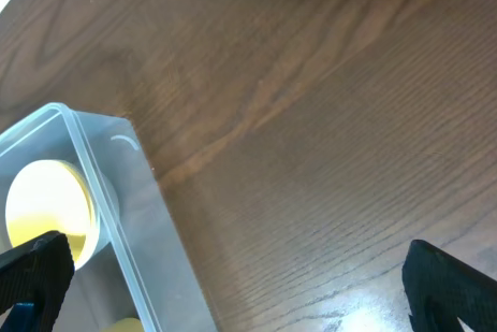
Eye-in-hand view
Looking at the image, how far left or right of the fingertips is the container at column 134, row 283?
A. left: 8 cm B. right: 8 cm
A
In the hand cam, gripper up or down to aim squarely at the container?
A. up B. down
B
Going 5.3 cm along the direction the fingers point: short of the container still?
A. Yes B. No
A
